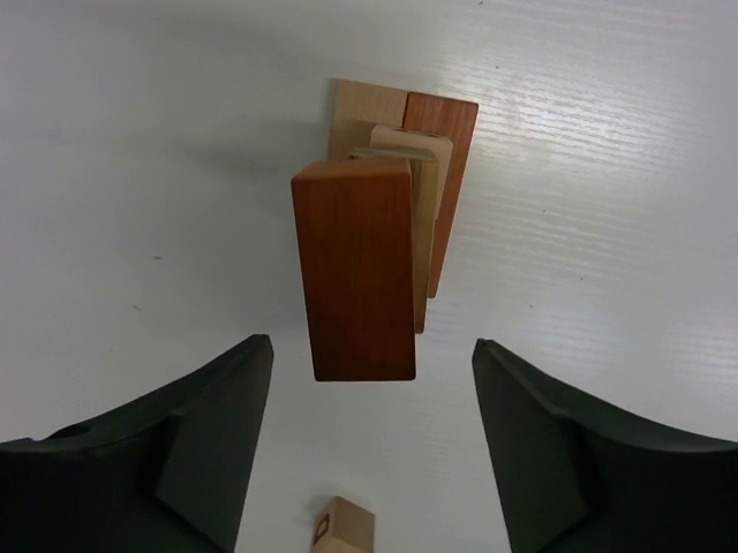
Suppose you drive the end effector forward by 6 centimetres. Would you still come up short of the tan block at pixel column 430, row 219? Reply YES or NO. NO
In 3D, how far are the fingertips from the pale bar at pixel column 367, row 106 (centimeters)? 10.3 centimetres
whats the distance gripper tips -> the reddish-brown top block at pixel column 355, row 270
I need it in centimeters. 4.0 centimetres
How far should you strafe to line up with the tan block at pixel column 430, row 219 (centimeters)? right 2.0 centimetres
